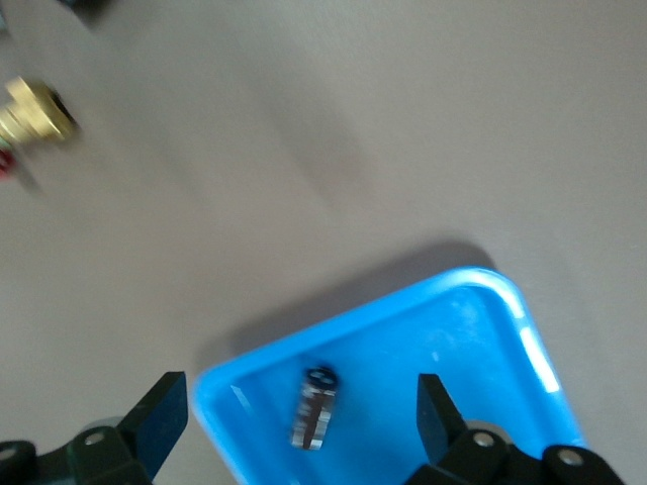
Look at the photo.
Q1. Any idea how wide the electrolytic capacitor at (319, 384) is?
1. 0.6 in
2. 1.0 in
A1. 2.

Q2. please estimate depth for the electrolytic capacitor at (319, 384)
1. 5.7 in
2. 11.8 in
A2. 2.

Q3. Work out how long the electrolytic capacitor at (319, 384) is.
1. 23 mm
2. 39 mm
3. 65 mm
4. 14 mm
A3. 3.

